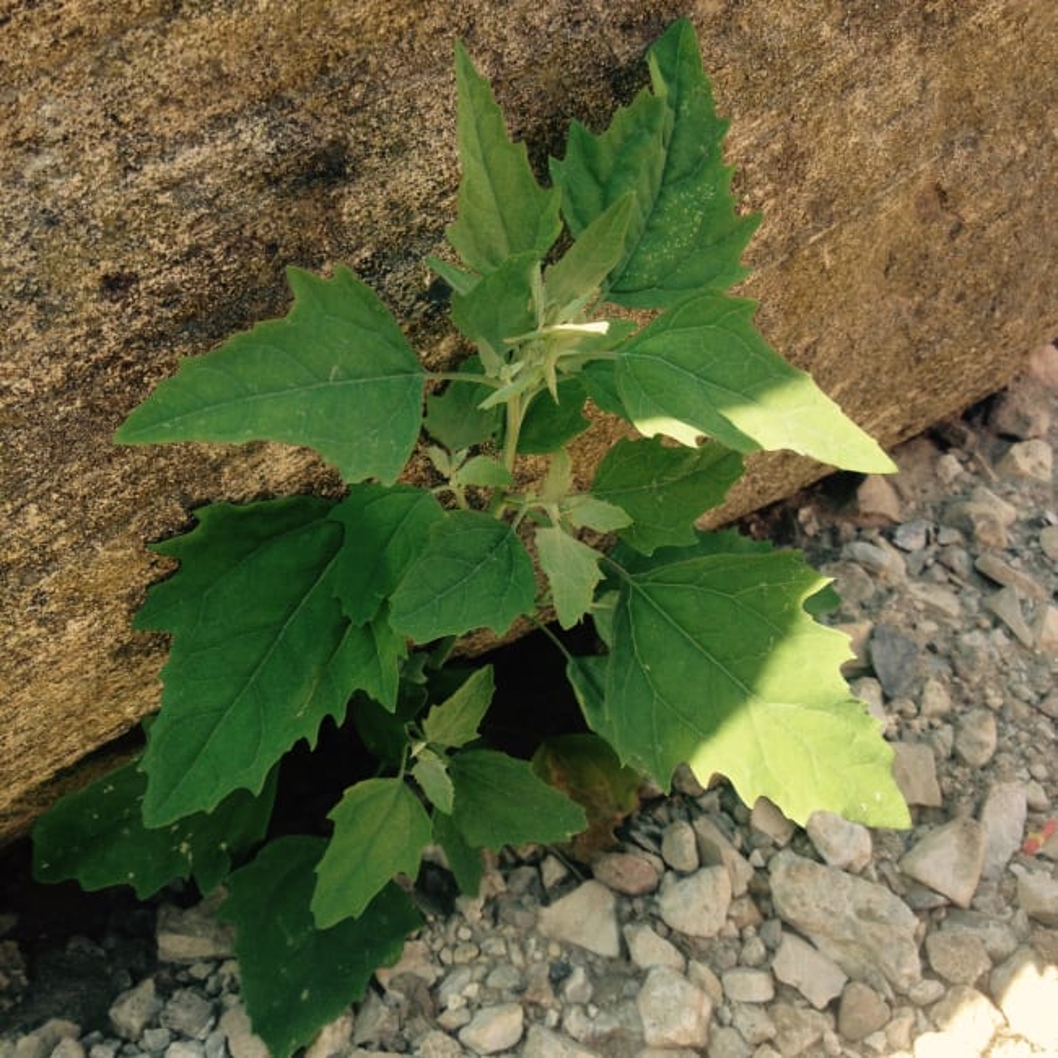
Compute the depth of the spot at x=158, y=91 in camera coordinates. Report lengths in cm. 53.5
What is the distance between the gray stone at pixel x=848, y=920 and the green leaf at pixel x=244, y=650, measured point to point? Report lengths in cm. 20.5
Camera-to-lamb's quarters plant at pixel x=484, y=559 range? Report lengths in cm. 55.2
